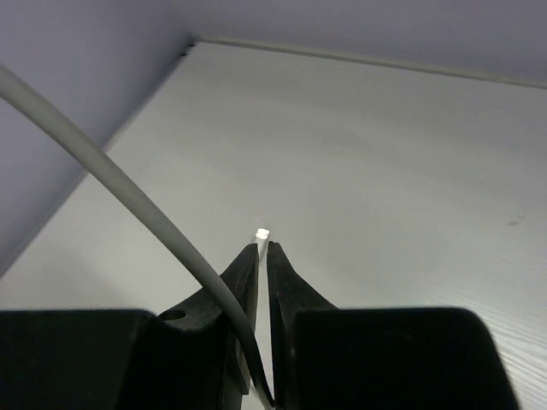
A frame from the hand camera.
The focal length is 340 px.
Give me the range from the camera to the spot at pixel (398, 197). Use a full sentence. The camera is separated from the spot at pixel (398, 197) by 402 millimetres.
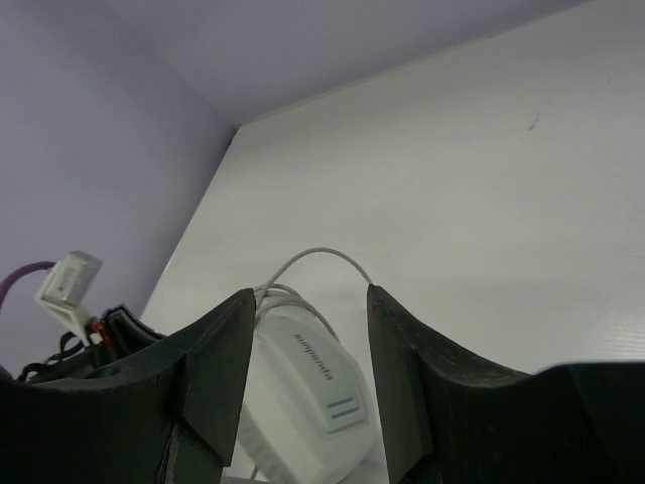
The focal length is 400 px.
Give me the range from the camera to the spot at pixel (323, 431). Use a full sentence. The camera is separated from the spot at pixel (323, 431) by 215 millimetres.
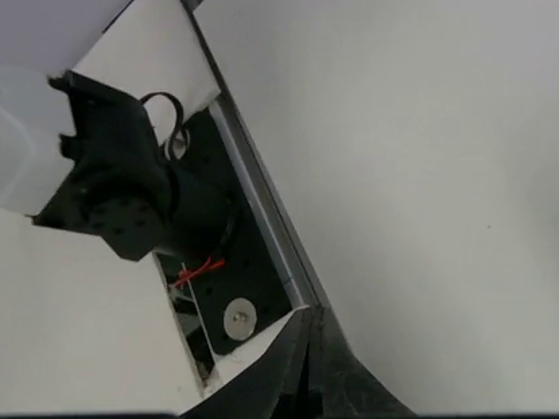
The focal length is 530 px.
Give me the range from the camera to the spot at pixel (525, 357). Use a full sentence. The camera is separated from the spot at pixel (525, 357) by 261 millimetres.
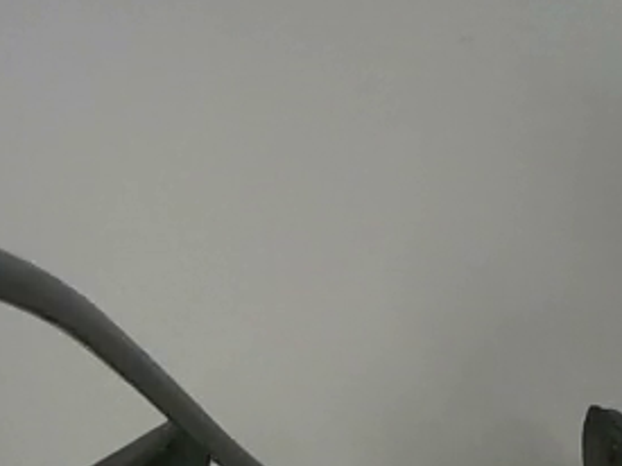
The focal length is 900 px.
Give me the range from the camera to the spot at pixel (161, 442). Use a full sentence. The camera is separated from the spot at pixel (161, 442) by 132 millimetres.
